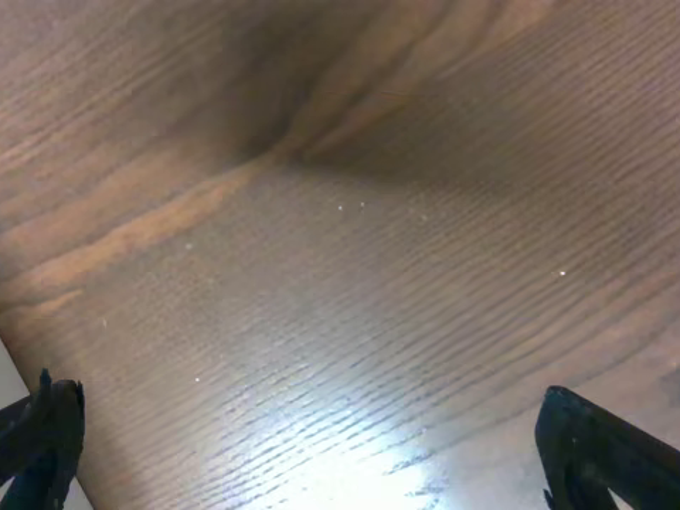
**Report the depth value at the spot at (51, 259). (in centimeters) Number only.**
23.5

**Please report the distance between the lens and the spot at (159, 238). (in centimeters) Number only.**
23.5

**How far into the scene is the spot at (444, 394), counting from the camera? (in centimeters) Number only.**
23.5

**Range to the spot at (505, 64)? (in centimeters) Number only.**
23.3

